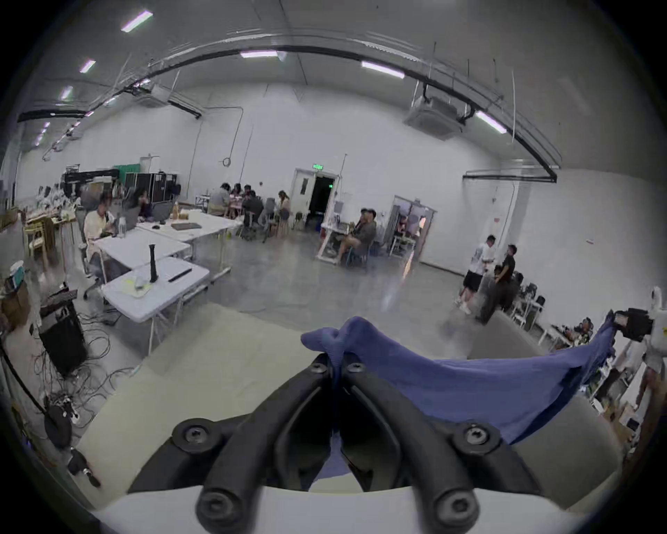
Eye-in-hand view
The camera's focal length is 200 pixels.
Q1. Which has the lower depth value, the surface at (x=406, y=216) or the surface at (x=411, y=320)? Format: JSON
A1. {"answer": "surface at (x=411, y=320)"}

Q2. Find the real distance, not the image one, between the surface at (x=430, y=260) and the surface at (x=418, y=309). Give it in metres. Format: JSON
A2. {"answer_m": 4.54}

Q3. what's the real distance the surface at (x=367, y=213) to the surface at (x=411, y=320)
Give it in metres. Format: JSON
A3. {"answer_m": 2.32}

